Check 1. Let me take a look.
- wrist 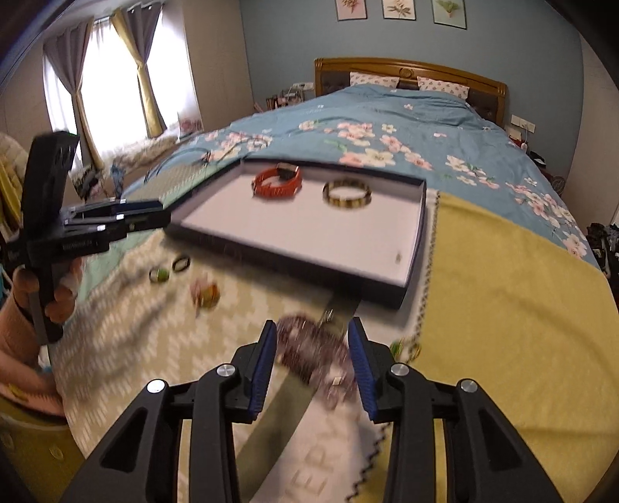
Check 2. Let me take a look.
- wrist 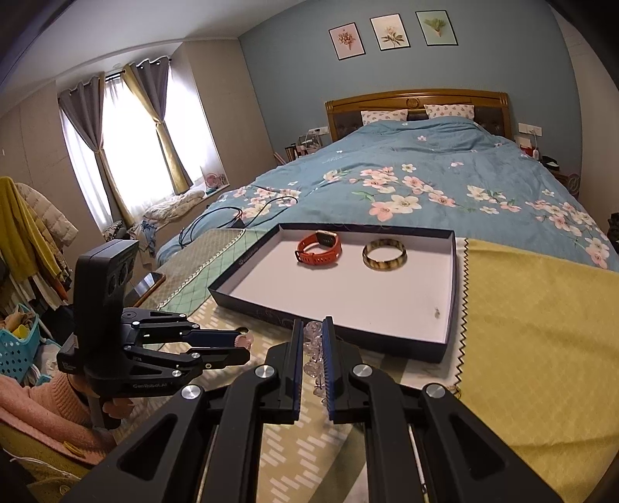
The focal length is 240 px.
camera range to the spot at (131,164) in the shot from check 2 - 176 cm
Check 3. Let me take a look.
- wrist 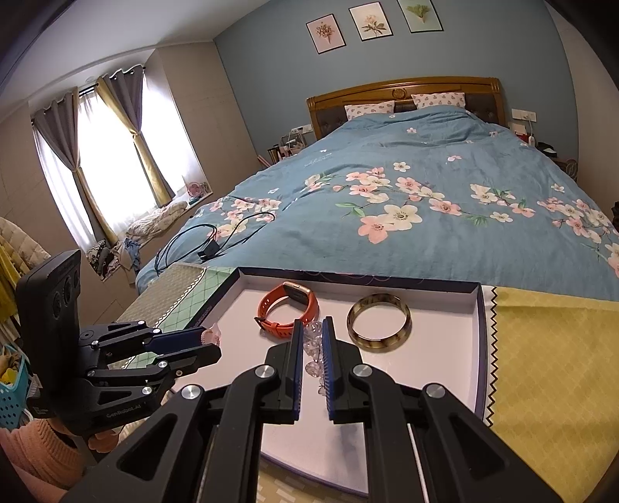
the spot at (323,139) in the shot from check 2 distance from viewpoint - 237 cm
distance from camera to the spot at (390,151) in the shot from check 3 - 88 cm
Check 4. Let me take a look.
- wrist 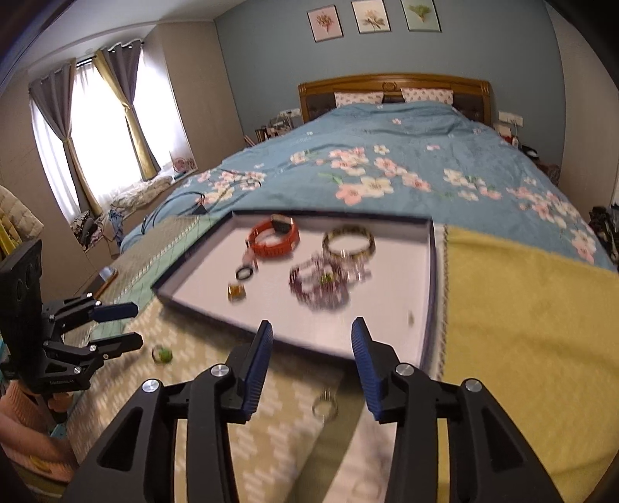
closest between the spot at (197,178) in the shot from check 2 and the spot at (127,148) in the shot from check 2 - the spot at (127,148) in the shot from check 2
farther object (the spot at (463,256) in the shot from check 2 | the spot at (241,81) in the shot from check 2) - the spot at (241,81) in the shot from check 2
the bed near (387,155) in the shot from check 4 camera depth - 75 cm
